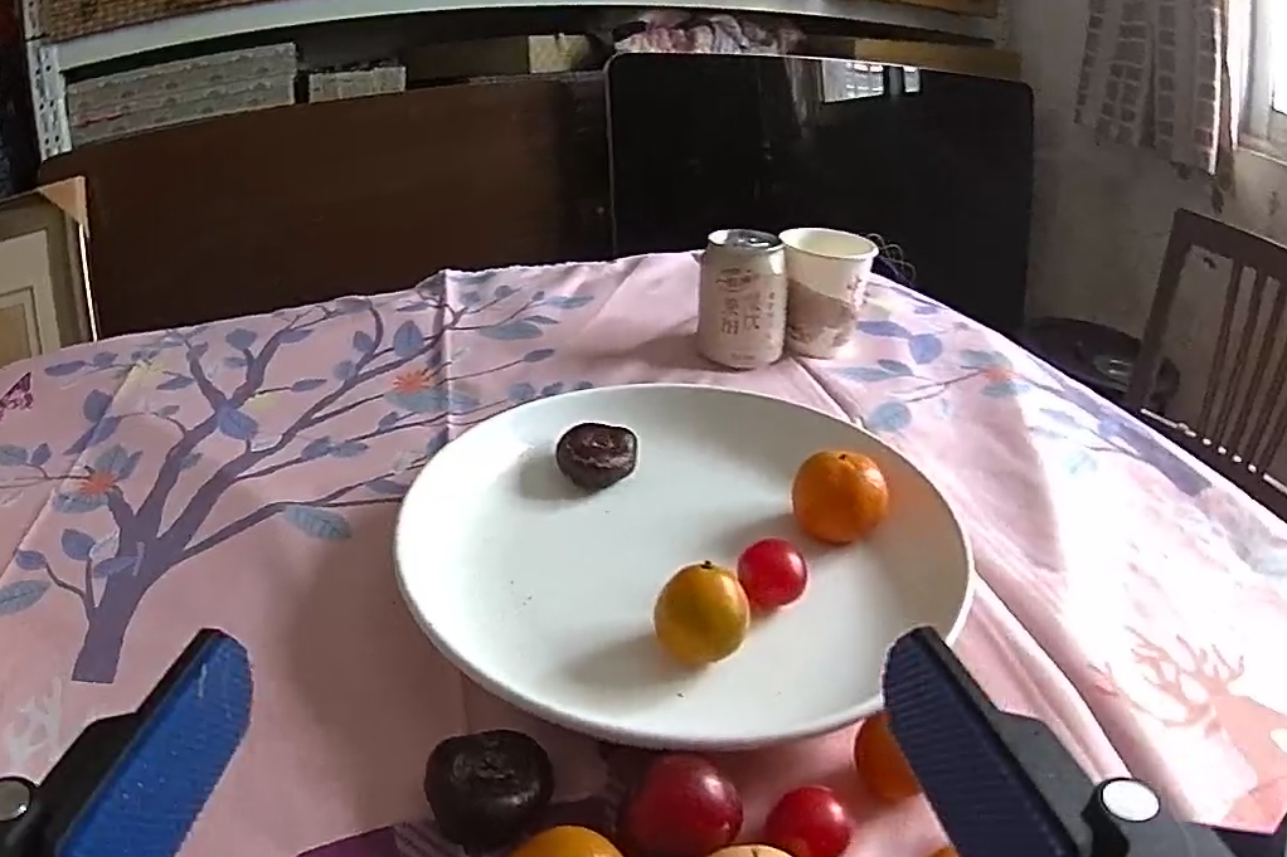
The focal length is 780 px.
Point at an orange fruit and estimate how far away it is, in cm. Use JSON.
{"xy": [839, 487], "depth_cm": 34.6}
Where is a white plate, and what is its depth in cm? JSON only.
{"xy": [530, 579], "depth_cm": 34.6}
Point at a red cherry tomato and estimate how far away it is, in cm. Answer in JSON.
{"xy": [811, 823], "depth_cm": 21.1}
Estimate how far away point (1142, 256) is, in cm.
123.5
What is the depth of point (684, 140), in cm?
120.4
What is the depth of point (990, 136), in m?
1.342
